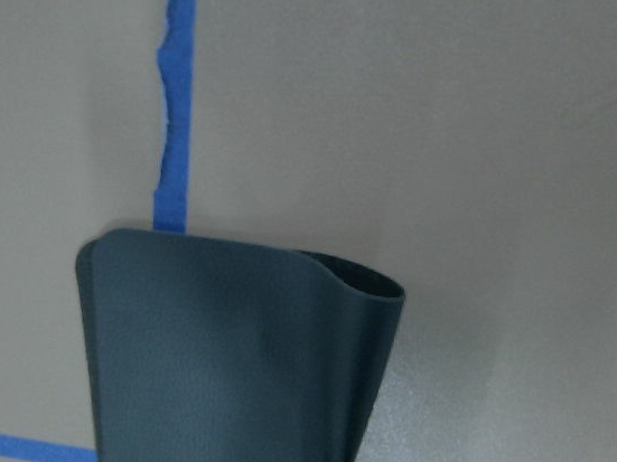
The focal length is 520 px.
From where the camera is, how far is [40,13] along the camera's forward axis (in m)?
0.137

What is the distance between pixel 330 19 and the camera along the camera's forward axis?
133 millimetres

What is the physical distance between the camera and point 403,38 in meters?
0.134

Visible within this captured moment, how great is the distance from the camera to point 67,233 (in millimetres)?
160

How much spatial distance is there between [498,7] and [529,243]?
65 millimetres

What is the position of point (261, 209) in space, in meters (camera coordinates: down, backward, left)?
(-0.006, -0.153, 0.014)

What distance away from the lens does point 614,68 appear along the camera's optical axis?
0.436 feet

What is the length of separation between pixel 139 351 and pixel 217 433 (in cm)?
3.6

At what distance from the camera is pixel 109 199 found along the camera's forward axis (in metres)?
0.155

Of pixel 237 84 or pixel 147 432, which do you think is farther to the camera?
pixel 147 432

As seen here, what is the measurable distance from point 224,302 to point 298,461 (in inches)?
2.16

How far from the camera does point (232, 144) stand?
0.147 m

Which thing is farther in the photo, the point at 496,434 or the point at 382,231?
the point at 496,434

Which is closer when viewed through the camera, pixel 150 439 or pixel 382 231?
pixel 382 231

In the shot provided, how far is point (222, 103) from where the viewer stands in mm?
142

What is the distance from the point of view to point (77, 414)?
0.184 meters

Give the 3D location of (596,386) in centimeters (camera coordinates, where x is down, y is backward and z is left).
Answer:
(4.9, -16.7, -9.1)

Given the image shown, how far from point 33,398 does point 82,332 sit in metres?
0.037

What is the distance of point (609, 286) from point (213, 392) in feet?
0.404

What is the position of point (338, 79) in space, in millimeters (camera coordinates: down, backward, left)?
(-41, -138, -8)

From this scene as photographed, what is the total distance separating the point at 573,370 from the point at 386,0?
0.125 meters
